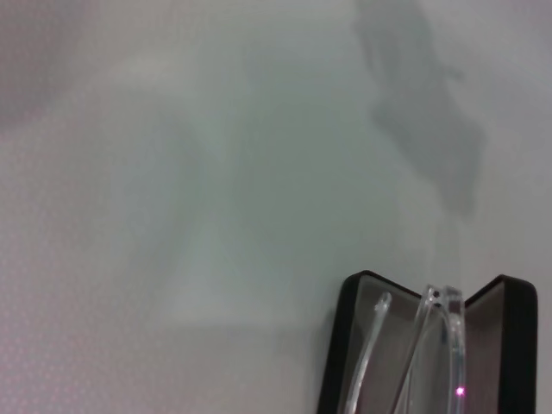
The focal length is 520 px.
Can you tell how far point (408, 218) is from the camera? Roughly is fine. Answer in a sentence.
Point (408, 218) has a depth from the camera of 12 inches.
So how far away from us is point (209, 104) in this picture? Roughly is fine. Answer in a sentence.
The depth of point (209, 104) is 11 inches.
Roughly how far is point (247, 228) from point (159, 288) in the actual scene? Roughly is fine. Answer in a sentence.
The distance separating point (247, 228) and point (159, 288) is roughly 2 inches.
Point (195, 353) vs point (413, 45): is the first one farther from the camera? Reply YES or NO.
NO
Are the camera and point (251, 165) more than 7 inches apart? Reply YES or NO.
YES
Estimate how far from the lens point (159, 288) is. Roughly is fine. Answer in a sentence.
As far as I can tell, point (159, 288) is 9 inches from the camera.
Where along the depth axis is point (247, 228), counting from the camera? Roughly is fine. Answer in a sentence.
The camera is separated from point (247, 228) by 10 inches.
